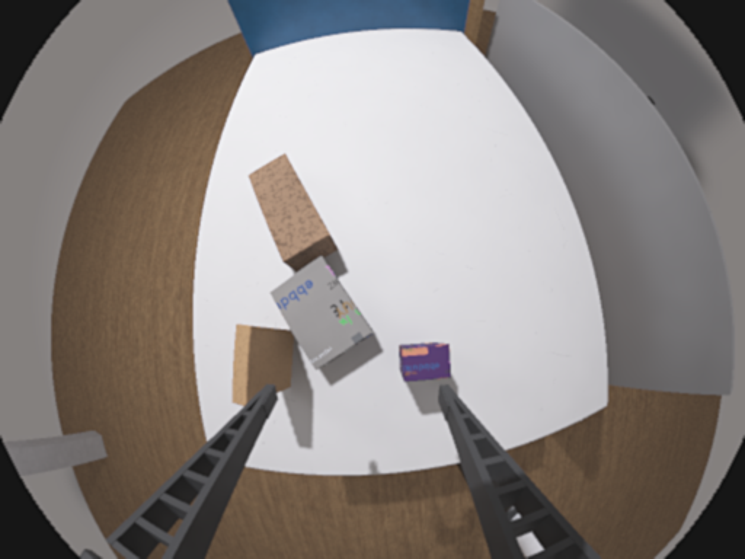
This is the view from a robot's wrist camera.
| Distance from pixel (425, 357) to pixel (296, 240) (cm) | 18 |
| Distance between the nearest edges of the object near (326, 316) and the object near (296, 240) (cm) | 1 |
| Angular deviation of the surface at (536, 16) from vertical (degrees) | 0 |
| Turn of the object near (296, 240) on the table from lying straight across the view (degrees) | 60 |
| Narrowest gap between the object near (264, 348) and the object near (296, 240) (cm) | 7 |
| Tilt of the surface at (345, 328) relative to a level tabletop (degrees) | 0 |
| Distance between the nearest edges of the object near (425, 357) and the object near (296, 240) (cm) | 14 |
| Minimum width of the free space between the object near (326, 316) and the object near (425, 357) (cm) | 3 |
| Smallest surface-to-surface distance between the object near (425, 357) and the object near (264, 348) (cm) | 12 |
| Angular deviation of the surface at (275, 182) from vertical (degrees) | 90 |
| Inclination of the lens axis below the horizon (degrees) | 77 |
